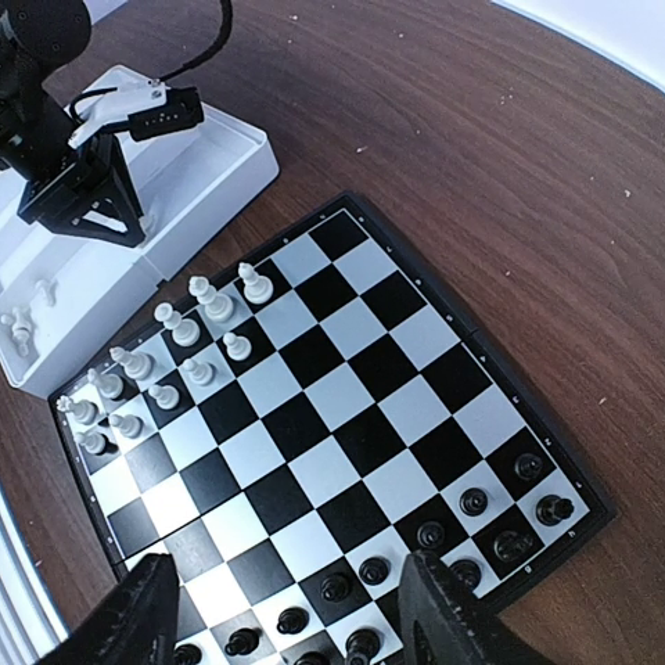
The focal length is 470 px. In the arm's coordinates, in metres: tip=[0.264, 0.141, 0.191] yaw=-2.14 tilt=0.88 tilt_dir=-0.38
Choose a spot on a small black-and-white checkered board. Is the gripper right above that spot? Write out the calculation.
Small black-and-white checkered board: pixel (371, 408)
Spot straight below the gripper: (359, 552)
Offset right in the image ≈ 0.012 m
Offset up in the image ≈ 0.083 m
Image right, in the arm's axes = (cos(yaw), sin(yaw)) = (cos(-2.14), sin(-2.14)) = (-0.539, -0.842)
Image up, in the arm's axes = (-sin(yaw), cos(yaw)) = (0.842, -0.539)
Move = offset right × image right + offset up × image up = 0.012 × (-0.539, -0.842) + 0.083 × (0.842, -0.539) = (0.063, -0.055) m
Goal = tip + move = (0.264, 0.141) + (0.063, -0.055) = (0.327, 0.086) m
Length of the move = √(0.063² + (-0.055)²) = 0.084 m
Lined up (within 0.02 m)? 0.084 ≥ 0.02, so no
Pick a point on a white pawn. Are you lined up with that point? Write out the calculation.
White pawn: pixel (186, 331)
Spot straight below the gripper: (359, 552)
Offset right in the image ≈ -0.106 m
Offset up in the image ≈ 0.145 m
Image right, in the arm's axes = (cos(yaw), sin(yaw)) = (cos(-2.14), sin(-2.14)) = (-0.539, -0.842)
Image up, in the arm's axes = (-sin(yaw), cos(yaw)) = (0.842, -0.539)
Move = offset right × image right + offset up × image up = -0.106 × (-0.539, -0.842) + 0.145 × (0.842, -0.539) = (0.179, 0.011) m
Goal = tip + move = (0.264, 0.141) + (0.179, 0.011) = (0.443, 0.152) m
Length of the move = √(0.179² + 0.011²) = 0.179 m
Lined up (within 0.02 m)? 0.179 ≥ 0.02, so no
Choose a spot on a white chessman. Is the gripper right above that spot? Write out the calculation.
White chessman: pixel (216, 304)
Spot straight below the gripper: (359, 552)
Offset right in the image ≈ -0.084 m
Offset up in the image ≈ 0.160 m
Image right, in the arm's axes = (cos(yaw), sin(yaw)) = (cos(-2.14), sin(-2.14)) = (-0.539, -0.842)
Image up, in the arm's axes = (-sin(yaw), cos(yaw)) = (0.842, -0.539)
Move = offset right × image right + offset up × image up = -0.084 × (-0.539, -0.842) + 0.160 × (0.842, -0.539) = (0.180, -0.016) m
Goal = tip + move = (0.264, 0.141) + (0.180, -0.016) = (0.444, 0.125) m
Length of the move = √(0.180² + (-0.016)²) = 0.181 m
Lined up (within 0.02 m)? 0.181 ≥ 0.02, so no
